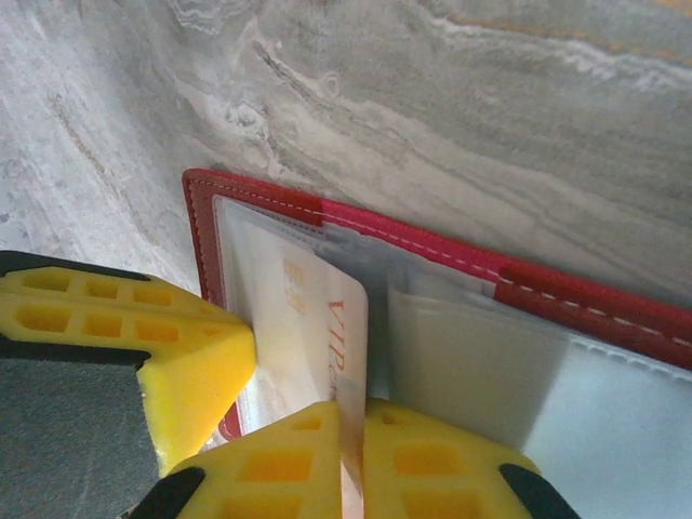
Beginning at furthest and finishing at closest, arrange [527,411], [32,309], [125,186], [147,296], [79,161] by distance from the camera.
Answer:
[79,161]
[125,186]
[147,296]
[32,309]
[527,411]

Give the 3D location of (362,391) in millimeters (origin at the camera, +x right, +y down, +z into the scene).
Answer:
(3, 26, 83)

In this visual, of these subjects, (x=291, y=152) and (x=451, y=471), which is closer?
(x=451, y=471)

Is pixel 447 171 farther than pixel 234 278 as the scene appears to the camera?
No

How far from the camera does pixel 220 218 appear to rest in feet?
0.403

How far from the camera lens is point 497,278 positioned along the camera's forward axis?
6.6cm

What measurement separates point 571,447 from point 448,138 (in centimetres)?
5.0

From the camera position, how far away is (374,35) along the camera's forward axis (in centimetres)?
6.9

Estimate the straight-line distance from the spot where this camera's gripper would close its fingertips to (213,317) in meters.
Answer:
0.050

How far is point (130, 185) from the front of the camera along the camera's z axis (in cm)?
18.0

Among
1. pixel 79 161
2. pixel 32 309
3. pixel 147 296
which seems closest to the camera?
pixel 32 309

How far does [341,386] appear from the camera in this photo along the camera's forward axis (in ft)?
0.299

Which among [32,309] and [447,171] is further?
[32,309]

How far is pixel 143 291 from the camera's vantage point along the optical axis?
120mm

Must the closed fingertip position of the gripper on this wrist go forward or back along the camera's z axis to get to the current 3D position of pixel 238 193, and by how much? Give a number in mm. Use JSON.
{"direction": "forward", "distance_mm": 20}

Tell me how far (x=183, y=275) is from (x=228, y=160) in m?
0.073

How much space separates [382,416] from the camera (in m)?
0.081

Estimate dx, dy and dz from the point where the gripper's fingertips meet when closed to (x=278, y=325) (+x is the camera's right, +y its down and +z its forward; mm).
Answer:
(-19, -18, 17)

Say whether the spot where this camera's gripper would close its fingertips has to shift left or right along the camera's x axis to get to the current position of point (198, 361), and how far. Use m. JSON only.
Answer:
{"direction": "left", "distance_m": 0.037}

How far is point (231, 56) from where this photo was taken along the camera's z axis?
0.323 ft

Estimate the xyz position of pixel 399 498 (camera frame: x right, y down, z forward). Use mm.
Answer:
(7, 32, 56)

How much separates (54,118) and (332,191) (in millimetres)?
225

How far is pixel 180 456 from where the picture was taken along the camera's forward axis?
0.101 metres

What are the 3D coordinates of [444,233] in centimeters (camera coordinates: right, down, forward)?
(1.7, -0.5, 7.2)

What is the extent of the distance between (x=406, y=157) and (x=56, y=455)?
92 millimetres

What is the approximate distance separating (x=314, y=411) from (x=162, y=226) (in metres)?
0.118

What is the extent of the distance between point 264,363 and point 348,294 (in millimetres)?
54
